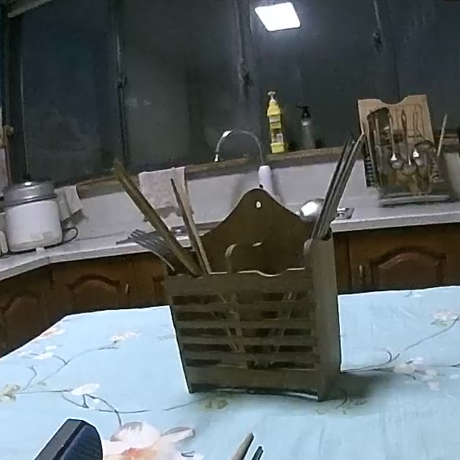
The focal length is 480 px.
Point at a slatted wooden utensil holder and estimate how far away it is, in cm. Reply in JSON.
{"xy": [261, 331], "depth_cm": 41.9}
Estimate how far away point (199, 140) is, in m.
2.141
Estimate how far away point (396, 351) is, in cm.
49.9
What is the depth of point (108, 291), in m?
1.577
